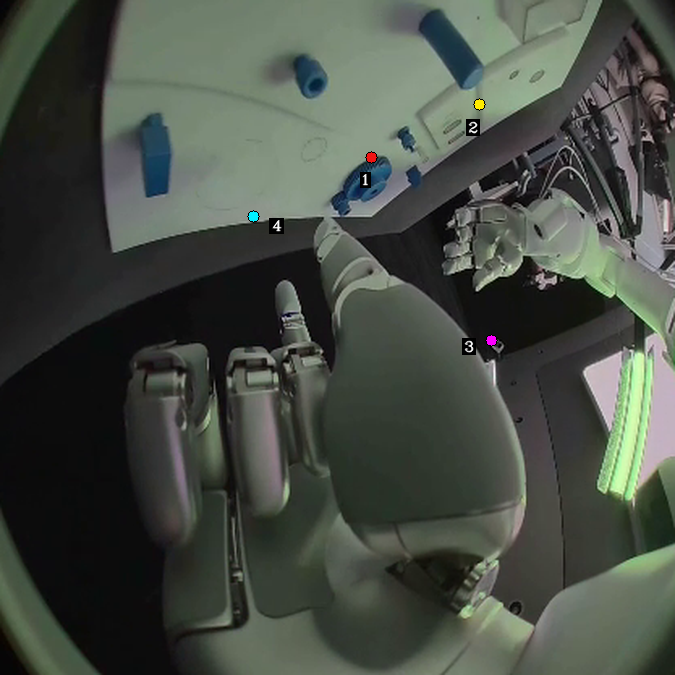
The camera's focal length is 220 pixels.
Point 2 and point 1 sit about 13.6 centimetres from each other.
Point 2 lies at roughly 15.2 centimetres from the camera.
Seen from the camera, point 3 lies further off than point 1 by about 260.9 centimetres.
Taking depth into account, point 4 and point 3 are 354.8 centimetres apart.
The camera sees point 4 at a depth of 19.4 centimetres.
